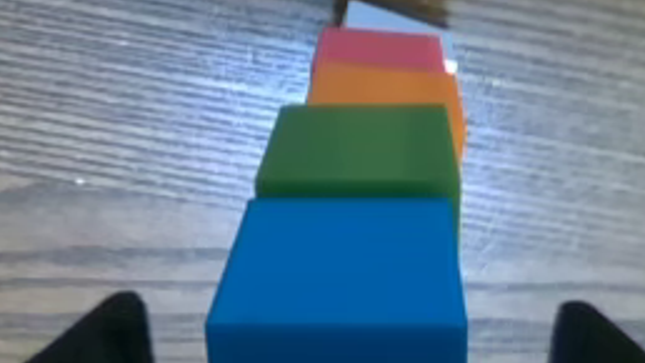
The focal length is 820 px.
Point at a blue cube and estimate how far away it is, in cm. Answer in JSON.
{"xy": [338, 324], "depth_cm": 7.8}
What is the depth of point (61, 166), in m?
0.219
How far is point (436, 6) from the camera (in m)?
0.200
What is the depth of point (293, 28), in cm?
20.4
